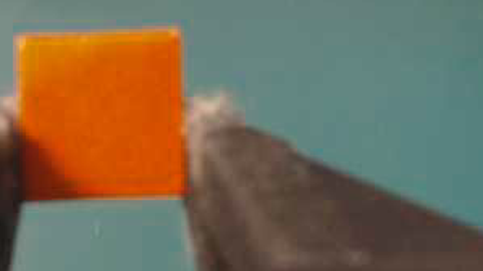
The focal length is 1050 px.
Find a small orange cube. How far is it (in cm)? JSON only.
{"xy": [100, 94], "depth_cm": 15.5}
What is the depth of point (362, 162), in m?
0.341
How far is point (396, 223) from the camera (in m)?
0.100
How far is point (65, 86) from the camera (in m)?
0.155
